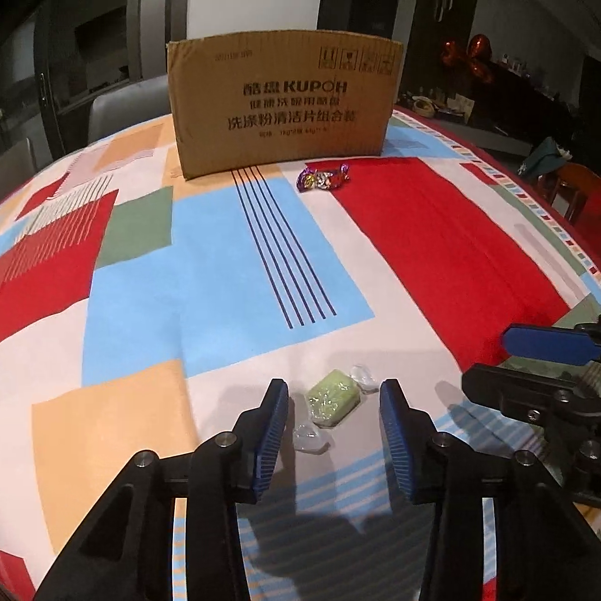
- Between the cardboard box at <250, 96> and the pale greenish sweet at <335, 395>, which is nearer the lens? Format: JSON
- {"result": "pale greenish sweet"}
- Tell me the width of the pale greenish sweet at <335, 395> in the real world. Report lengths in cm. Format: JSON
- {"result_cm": 2.6}
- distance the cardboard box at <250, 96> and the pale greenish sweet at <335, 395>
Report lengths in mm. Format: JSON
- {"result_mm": 257}
